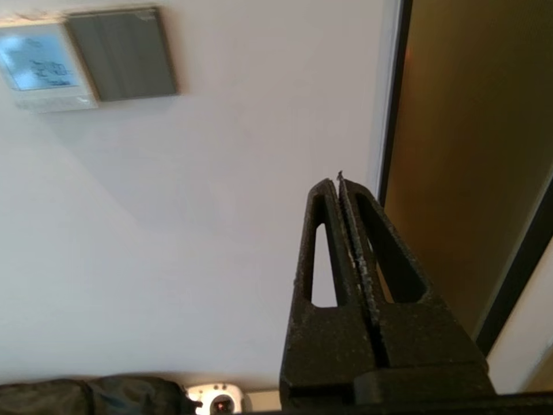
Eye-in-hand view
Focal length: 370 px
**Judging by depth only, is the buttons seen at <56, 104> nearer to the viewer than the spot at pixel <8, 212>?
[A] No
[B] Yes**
B

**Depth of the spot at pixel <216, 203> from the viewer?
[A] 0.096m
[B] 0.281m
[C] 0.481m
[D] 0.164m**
C

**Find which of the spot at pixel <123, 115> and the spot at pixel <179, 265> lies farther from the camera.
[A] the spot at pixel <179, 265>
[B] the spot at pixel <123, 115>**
A

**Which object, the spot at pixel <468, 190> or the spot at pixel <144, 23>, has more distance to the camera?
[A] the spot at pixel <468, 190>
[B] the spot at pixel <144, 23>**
A

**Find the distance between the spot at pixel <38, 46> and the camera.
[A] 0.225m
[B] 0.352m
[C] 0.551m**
B

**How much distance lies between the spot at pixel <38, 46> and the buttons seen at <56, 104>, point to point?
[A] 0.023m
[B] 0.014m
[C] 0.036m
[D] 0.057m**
D

